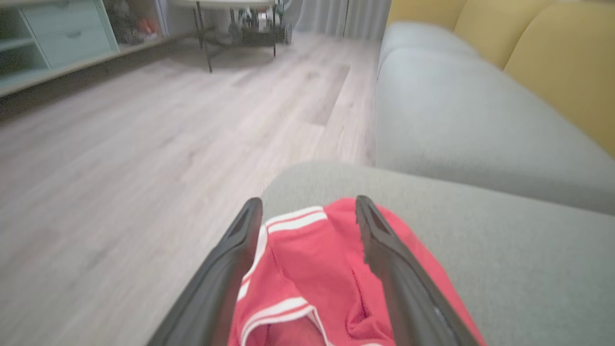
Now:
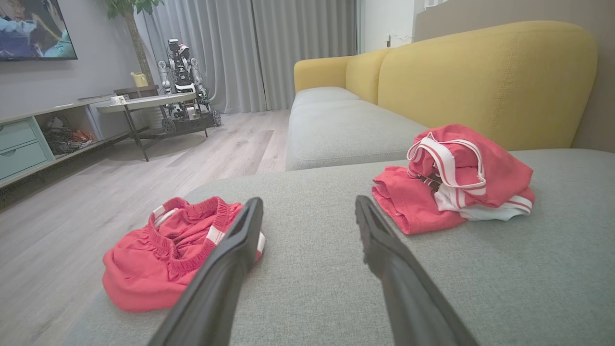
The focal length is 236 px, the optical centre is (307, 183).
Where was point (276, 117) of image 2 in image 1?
[354, 47]
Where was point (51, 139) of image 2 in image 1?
[116, 25]
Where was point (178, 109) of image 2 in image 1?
[247, 15]
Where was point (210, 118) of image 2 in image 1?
[281, 34]
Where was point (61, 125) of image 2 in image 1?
[127, 9]
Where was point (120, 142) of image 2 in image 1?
[183, 41]
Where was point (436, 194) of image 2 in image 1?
out of view
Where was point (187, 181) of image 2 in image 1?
[252, 111]
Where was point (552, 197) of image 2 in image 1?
out of view
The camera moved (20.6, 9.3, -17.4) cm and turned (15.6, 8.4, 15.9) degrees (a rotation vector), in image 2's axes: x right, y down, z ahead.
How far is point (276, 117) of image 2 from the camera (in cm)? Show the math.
In image 1: (354, 47)
Lens distortion: small
With the camera's turn undone = (354, 47) rotated by (-15.6, -8.4, -15.9) degrees = (290, 121)
Disparity in x = 290 - 276 = 14 px
Pixels from centre = 290 - 307 = -17 px
Depth = (focal length * move right - pixels from centre * move ahead) / disparity = (236 * 20.6 - (-17) * (-17.4)) / 14 = (4861.6 - 295.8) / 14 = 4565.8 / 14 = 326.1 cm
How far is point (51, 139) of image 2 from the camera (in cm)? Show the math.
In image 1: (116, 25)
Lens distortion: too large to triangulate
Depth by eye ≈ 175.3 cm
